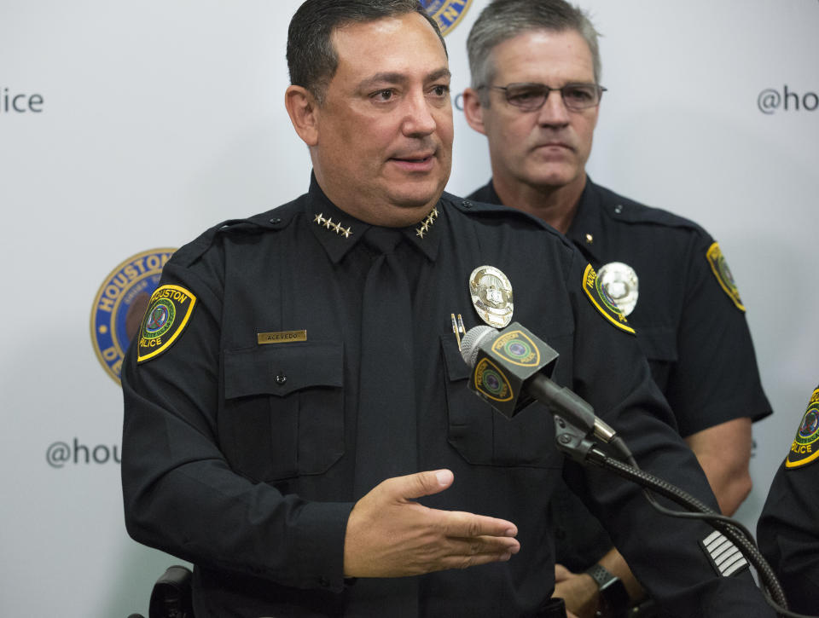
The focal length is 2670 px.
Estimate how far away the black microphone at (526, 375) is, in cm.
296.7
